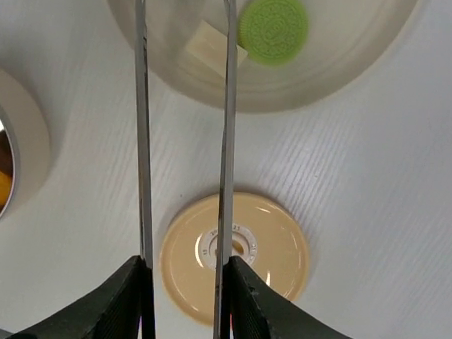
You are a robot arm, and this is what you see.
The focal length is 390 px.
The light green disc at x=273, y=25 sits 17.5 centimeters from the gripper's fingertips.
Measured at the fingertips, my distance to the cream plate at x=354, y=55 is 19.0 centimeters.
